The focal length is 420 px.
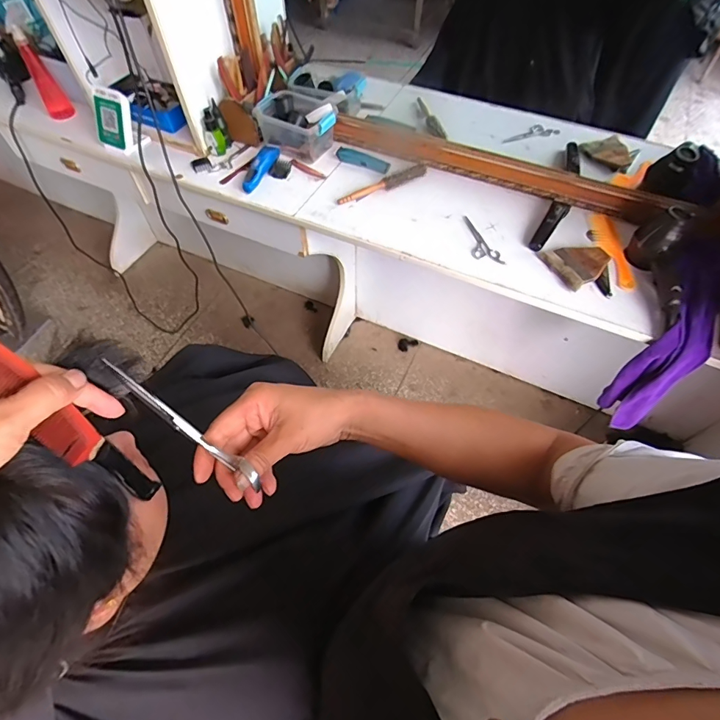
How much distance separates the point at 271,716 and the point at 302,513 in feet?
0.656

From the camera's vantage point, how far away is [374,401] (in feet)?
1.164

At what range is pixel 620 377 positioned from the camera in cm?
91.5

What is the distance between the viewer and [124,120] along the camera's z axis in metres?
1.098

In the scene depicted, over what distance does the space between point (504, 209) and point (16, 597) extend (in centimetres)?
107.0

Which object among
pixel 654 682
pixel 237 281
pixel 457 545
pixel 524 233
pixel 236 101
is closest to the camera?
pixel 654 682

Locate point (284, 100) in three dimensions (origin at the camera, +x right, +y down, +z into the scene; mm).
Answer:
(-200, -690, 1109)

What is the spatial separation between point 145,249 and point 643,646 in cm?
222.2

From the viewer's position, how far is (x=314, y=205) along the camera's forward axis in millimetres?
1022

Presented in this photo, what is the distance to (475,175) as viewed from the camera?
1.069 metres

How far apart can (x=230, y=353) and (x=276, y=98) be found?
2.278 feet

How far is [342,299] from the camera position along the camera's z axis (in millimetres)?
1573

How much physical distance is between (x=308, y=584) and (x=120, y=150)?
3.942 ft

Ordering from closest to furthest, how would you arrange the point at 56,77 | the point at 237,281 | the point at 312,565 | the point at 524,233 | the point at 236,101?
1. the point at 312,565
2. the point at 524,233
3. the point at 236,101
4. the point at 56,77
5. the point at 237,281

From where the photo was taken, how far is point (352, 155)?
3.656 feet

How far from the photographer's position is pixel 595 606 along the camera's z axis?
0.706 feet

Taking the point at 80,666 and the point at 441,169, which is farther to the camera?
the point at 441,169

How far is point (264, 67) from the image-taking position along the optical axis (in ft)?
3.671

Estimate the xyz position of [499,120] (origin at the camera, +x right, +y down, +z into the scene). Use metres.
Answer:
(0.401, -0.688, 1.196)

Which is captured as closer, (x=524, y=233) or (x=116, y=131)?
(x=524, y=233)

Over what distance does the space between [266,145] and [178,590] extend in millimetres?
1072

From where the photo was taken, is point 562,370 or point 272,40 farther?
point 562,370

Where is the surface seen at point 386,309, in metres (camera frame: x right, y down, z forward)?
(0.107, -0.200, 1.658)
